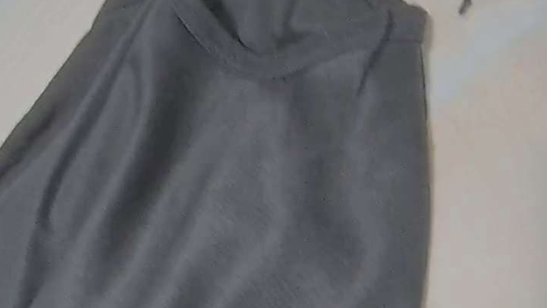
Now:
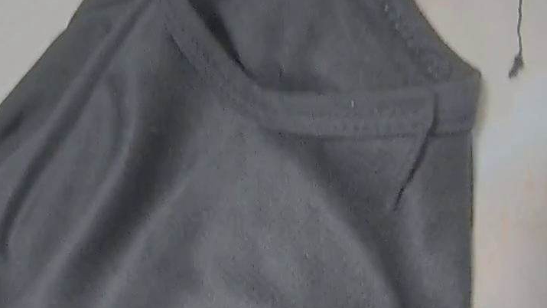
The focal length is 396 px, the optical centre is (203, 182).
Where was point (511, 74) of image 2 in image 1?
[461, 11]
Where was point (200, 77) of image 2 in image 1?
[205, 53]
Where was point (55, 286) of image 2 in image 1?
[91, 242]
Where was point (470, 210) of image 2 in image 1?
[433, 124]
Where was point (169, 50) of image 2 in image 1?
[178, 32]
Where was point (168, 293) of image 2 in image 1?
[189, 227]
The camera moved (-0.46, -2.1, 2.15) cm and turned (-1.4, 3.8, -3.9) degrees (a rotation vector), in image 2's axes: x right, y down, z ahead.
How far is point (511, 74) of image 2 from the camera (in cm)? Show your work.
Same point in image 1: (461, 11)
Lens distortion: too large to triangulate
Estimated depth ≈ 8.6 cm
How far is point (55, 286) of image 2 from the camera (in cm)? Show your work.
Same point in image 1: (91, 242)
Lens distortion: too large to triangulate
Estimated depth ≈ 14.1 cm
